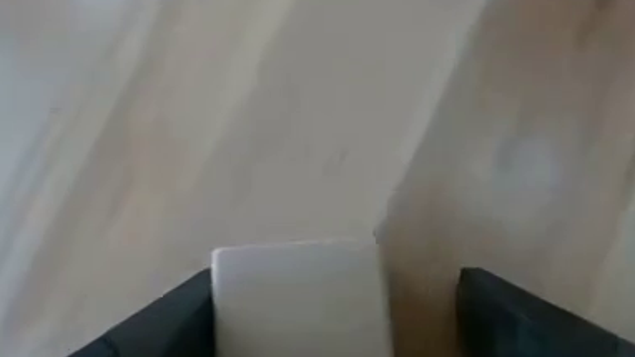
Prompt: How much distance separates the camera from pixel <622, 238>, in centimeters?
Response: Around 11.2 centimeters.

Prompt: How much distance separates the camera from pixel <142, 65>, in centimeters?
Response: Around 13.5 centimeters.

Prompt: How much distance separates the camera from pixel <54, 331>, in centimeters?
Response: Around 11.9 centimeters.

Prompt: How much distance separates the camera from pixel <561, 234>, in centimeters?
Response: Around 11.3 centimeters.

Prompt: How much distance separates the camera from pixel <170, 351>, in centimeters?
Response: Around 7.0 centimeters.

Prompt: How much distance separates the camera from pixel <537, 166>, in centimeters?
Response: Around 11.8 centimeters.

